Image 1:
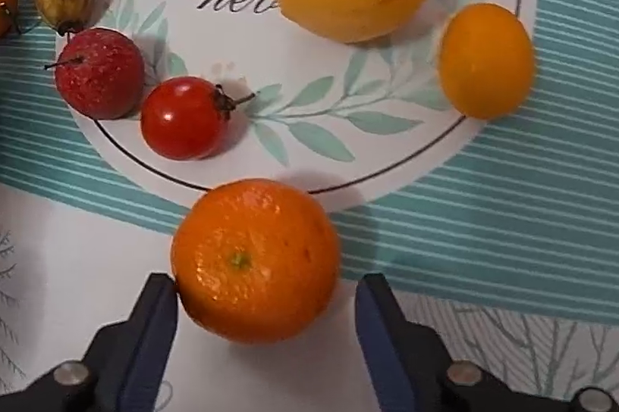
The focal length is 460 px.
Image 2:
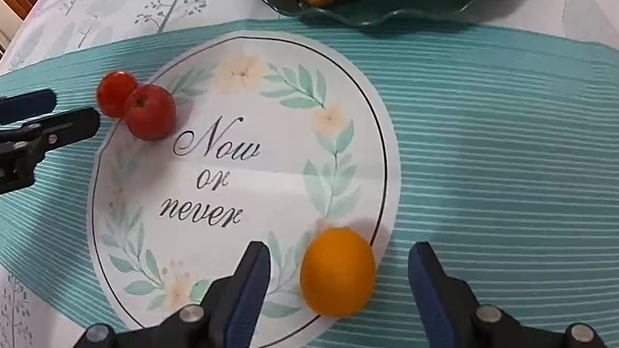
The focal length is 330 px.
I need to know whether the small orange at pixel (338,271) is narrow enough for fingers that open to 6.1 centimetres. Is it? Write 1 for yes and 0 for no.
1
